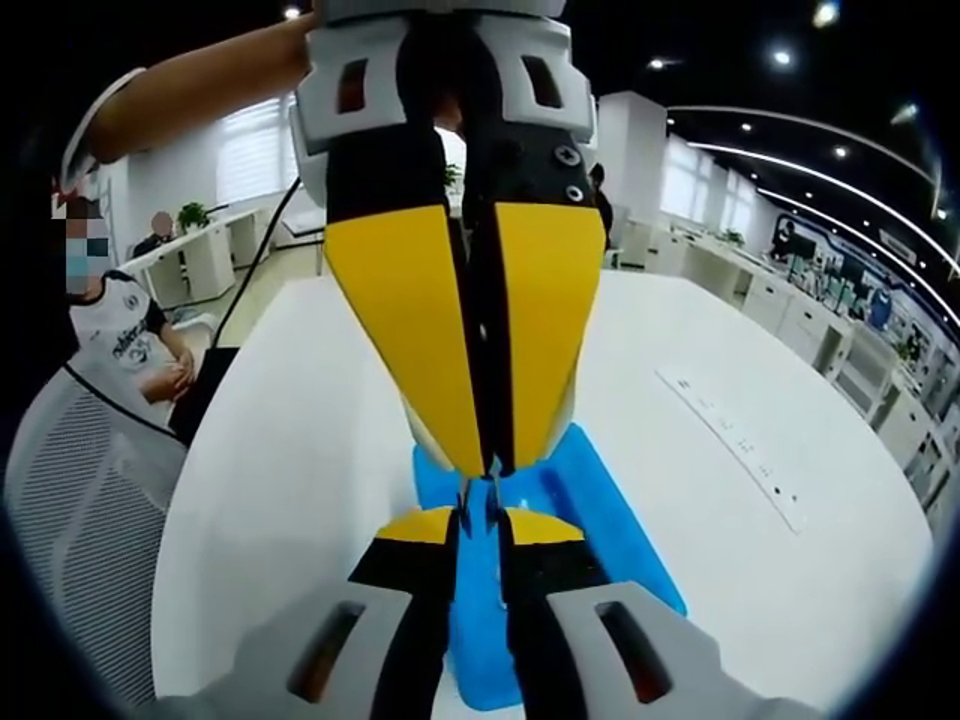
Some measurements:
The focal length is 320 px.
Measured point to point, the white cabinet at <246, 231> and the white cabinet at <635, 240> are 478.0 centimeters apart.
